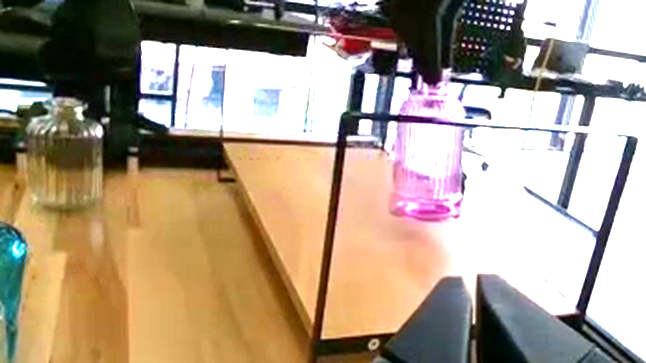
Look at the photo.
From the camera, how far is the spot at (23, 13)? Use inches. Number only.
45.6
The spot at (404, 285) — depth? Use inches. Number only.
17.1
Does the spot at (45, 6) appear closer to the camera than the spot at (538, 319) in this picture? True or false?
False
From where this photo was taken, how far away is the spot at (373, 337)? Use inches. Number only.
14.5
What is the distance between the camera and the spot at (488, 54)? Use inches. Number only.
101.3
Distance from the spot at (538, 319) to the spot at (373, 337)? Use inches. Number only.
11.8
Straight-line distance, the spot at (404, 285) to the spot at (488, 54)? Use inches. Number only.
91.7
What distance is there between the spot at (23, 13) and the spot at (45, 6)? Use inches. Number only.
5.3
